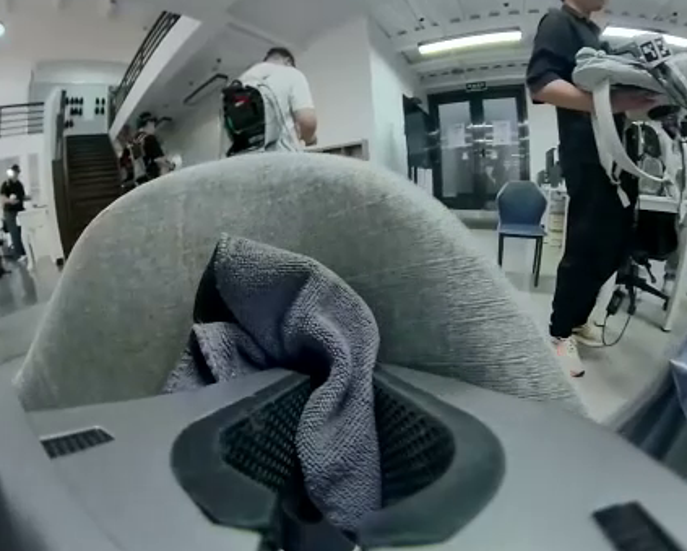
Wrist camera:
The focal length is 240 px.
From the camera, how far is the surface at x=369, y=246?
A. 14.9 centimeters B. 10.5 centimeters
B.
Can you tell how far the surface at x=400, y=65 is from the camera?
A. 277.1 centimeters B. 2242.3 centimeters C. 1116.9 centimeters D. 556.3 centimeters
A.
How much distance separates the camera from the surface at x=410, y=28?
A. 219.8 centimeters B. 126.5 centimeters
A.
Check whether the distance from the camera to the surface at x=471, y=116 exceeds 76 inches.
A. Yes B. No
A.
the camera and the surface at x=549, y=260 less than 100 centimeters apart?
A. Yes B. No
B.
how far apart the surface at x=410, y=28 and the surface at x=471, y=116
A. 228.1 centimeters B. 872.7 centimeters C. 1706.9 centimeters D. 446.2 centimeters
A.
